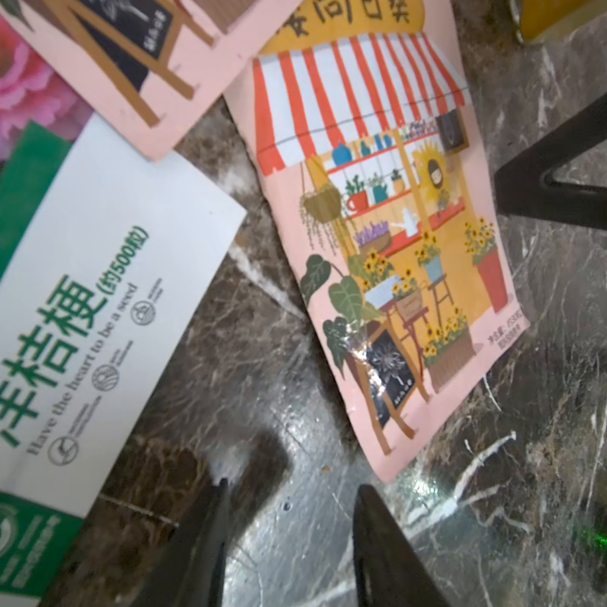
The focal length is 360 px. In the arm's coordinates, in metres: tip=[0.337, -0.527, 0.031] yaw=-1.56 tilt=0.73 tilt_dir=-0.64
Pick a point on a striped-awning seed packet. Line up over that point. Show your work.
Striped-awning seed packet: pixel (350, 103)
Where the gripper would land: (266, 485)
Error right in the image ~ 0.025 m
Error up in the image ~ 0.115 m
Image right, in the arm's axes = (cos(yaw), sin(yaw)) = (cos(-1.56), sin(-1.56)) = (0.011, -1.000)
Image up, in the arm's axes = (-sin(yaw), cos(yaw)) = (1.000, 0.011)
Move = error right * image right + error up * image up = 0.025 * (0.011, -1.000) + 0.115 * (1.000, 0.011) = (0.115, -0.024) m
Goal = tip + move = (0.337, -0.527) + (0.115, -0.024) = (0.452, -0.551) m
Distance to move = sqrt(0.115**2 + (-0.024)**2) = 0.117 m
Already lined up (within 0.02 m)? 0.117 >= 0.02, so no
